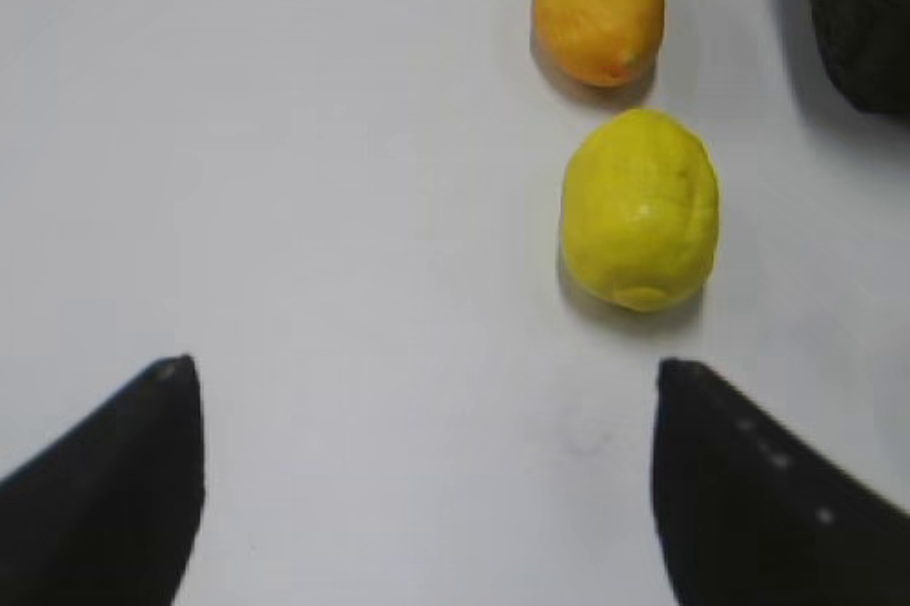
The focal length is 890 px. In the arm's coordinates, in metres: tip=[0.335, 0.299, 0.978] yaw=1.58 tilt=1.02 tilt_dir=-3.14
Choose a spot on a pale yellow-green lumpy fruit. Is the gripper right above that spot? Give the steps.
Pale yellow-green lumpy fruit: pixel (639, 213)
Going straight down, the gripper lands: below the image
Offset right in the image ≈ 0.086 m
Offset up in the image ≈ 0.158 m
Image right, in the arm's axes = (cos(yaw), sin(yaw)) = (cos(1.58), sin(1.58)) = (-0.009, 1.000)
Image up, in the arm's axes = (-sin(yaw), cos(yaw)) = (-1.000, -0.009)
Move = offset right * image right + offset up * image up = 0.086 * (-0.009, 1.000) + 0.158 * (-1.000, -0.009) = (-0.159, 0.085) m
New position = tip + move = (0.335, 0.299) + (-0.159, 0.085) = (0.176, 0.384) m
Distance to move = sqrt((-0.159)^2 + 0.085^2) = 0.180 m
Lined up (within 0.02 m)? 0.180 >= 0.02, so no
